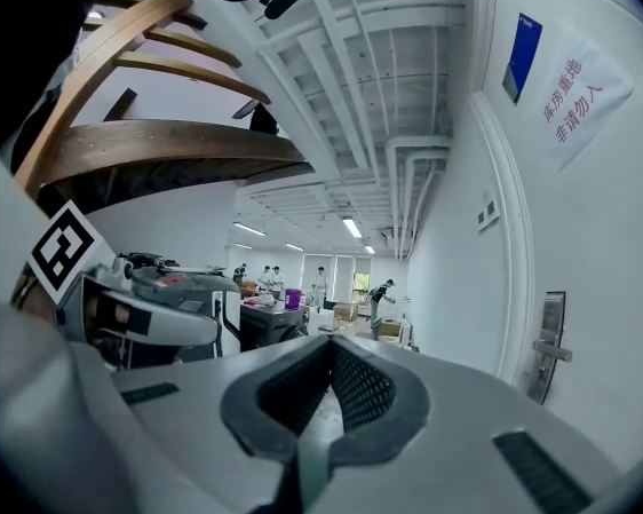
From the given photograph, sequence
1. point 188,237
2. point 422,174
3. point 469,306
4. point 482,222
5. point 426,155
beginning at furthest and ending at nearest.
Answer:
point 188,237 → point 422,174 → point 426,155 → point 469,306 → point 482,222

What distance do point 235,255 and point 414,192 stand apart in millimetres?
4499

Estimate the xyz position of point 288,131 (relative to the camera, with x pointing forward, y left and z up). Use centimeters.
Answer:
(124.6, 28.7, 105.0)

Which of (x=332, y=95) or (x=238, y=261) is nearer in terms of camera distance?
(x=332, y=95)

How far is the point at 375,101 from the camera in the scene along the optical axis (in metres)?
1.04

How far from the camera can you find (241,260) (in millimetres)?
4517

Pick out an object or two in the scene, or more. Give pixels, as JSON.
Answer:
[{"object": "lock plate", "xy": [547, 354]}]

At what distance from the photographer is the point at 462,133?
70.3 centimetres

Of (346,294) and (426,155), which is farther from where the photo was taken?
(346,294)

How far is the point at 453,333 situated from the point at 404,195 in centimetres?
154.2

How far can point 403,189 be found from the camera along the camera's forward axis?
1.74 metres

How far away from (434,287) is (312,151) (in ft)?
6.14

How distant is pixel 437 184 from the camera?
4.958 ft

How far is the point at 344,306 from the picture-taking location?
14.472 ft

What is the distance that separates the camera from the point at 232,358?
0.07 m

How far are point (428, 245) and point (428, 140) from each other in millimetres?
1487

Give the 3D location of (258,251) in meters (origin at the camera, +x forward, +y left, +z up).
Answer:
(4.582, 1.727, 0.150)

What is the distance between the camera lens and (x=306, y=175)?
1.92m
